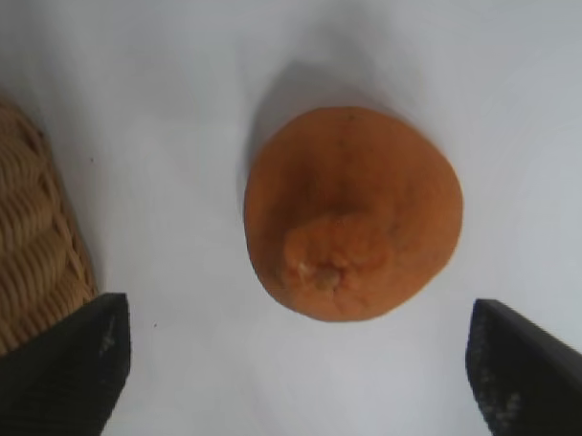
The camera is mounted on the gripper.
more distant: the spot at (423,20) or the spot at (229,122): The spot at (229,122).
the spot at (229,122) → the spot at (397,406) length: 139 millimeters.
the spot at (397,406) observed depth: 213 millimeters.
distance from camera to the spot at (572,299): 181 millimeters.
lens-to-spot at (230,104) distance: 166 millimeters.
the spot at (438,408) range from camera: 211 millimeters.
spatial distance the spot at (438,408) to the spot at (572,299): 72 millimeters.
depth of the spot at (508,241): 174 millimeters.
